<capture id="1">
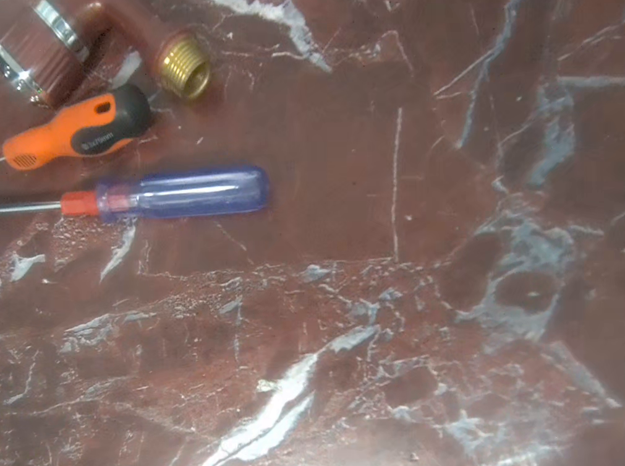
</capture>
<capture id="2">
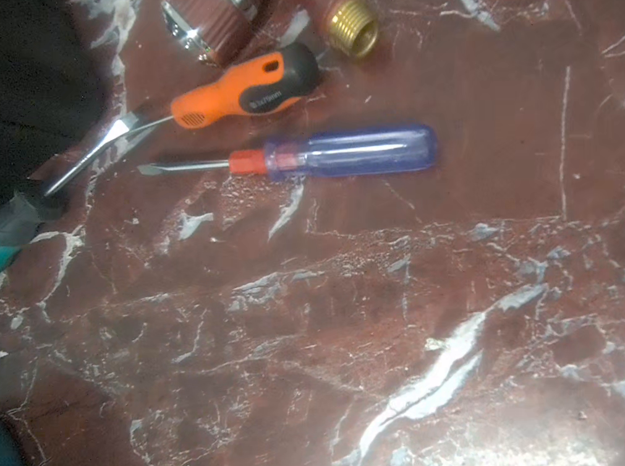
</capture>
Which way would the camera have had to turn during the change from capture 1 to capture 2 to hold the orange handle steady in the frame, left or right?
right
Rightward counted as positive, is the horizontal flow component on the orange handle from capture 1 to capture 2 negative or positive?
positive
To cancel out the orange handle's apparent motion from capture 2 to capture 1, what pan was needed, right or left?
left
